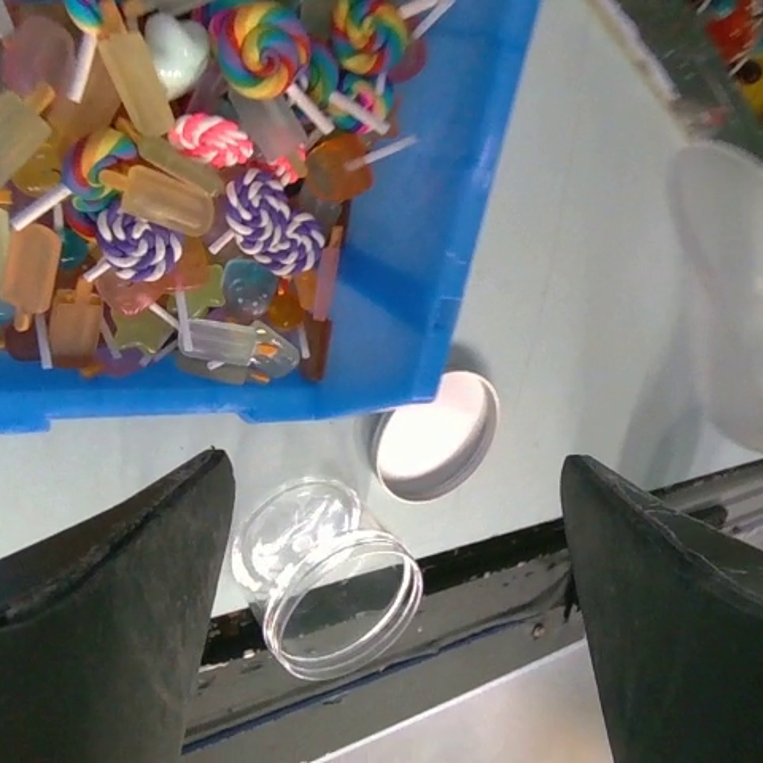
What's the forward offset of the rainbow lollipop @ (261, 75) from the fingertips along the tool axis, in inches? 4.5 inches.
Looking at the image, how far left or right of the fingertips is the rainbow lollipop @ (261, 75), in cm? Left 3.9 centimetres.
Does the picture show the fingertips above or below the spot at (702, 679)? Above.
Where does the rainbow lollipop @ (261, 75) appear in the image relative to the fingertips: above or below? Above.
